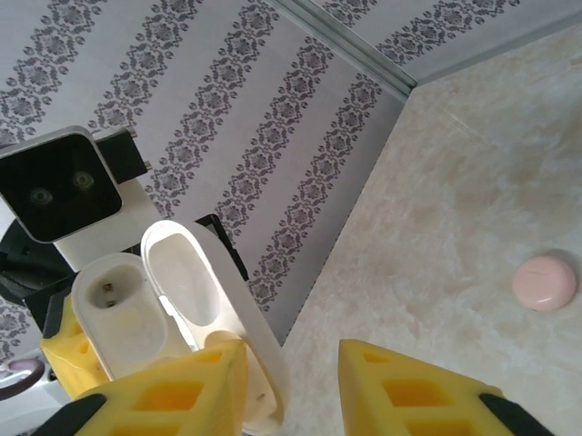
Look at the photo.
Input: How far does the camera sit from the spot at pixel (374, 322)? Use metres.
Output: The depth is 0.500 m.
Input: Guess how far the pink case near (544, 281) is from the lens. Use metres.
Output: Looks like 0.299 m.
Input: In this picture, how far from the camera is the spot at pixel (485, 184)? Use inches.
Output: Somewhere near 17.2 in.
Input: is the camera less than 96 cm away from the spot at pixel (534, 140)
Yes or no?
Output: yes
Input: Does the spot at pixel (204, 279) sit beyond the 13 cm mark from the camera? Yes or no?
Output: no
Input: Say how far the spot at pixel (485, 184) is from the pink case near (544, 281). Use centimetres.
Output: That's roughly 16.9 cm.
